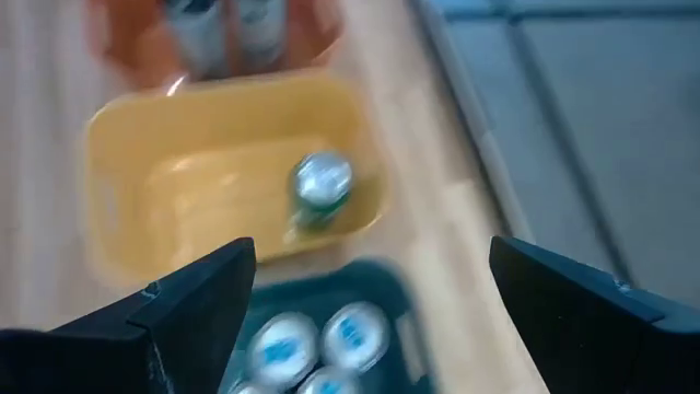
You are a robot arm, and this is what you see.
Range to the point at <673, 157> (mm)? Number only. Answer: 1757
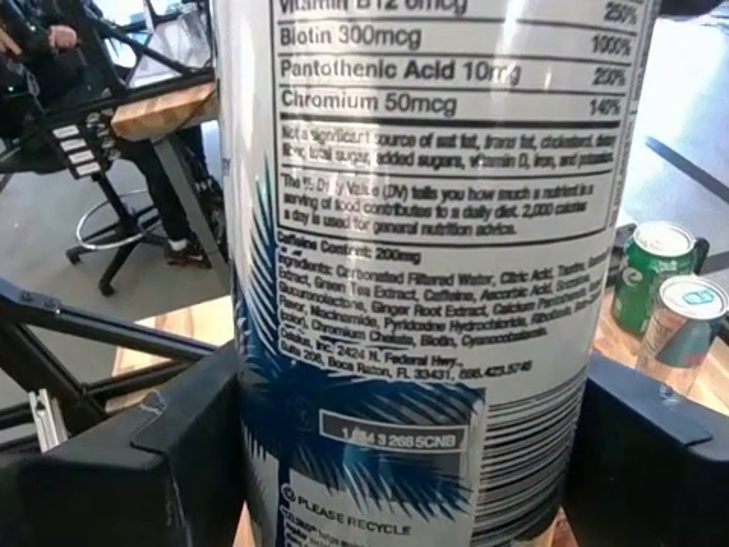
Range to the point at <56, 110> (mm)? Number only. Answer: 1389
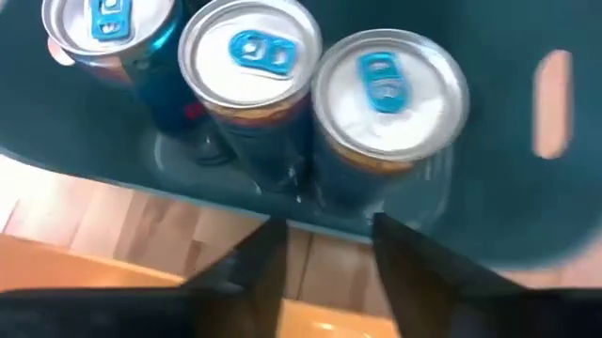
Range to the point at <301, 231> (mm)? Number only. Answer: 225
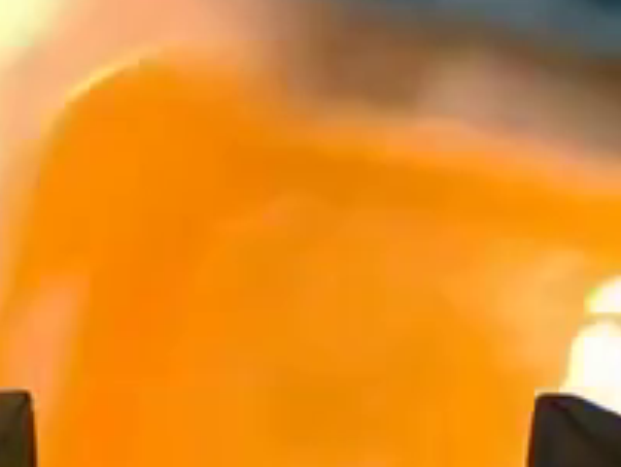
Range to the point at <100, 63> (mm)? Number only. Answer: 351
